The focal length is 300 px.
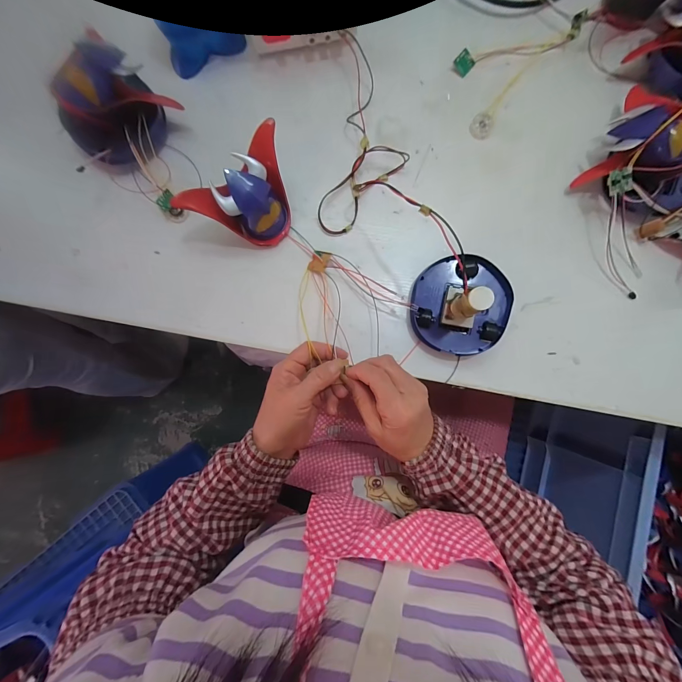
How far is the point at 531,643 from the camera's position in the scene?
0.200 meters

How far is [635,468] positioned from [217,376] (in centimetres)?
106.0

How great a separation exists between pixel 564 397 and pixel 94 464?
129.5 cm

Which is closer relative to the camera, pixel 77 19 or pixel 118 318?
pixel 118 318

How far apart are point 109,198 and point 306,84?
280mm

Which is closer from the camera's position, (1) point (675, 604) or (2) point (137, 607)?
(2) point (137, 607)

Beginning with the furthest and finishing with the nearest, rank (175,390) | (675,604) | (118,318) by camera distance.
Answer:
(175,390) > (675,604) > (118,318)

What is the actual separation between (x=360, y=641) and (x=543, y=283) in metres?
0.381

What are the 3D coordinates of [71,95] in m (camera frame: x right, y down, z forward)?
(-0.274, -0.250, 0.310)

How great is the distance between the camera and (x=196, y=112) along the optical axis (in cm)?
38.2

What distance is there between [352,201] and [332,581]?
0.373 metres

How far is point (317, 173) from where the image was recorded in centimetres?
37.8

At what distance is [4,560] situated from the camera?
3.093 ft

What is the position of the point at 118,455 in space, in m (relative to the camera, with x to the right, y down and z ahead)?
(-0.767, 0.396, 1.047)

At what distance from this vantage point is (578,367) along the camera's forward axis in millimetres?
355

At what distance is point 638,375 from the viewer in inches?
14.10

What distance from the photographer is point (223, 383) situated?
42.11 inches

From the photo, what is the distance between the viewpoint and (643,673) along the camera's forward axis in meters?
0.215

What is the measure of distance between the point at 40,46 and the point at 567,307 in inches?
31.90

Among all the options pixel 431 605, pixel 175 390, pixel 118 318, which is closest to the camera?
pixel 431 605

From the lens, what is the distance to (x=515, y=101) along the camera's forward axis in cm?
37.6

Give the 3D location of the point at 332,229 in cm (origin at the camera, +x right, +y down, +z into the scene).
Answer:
(-1.1, -13.5, 36.9)

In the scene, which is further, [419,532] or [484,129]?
[484,129]
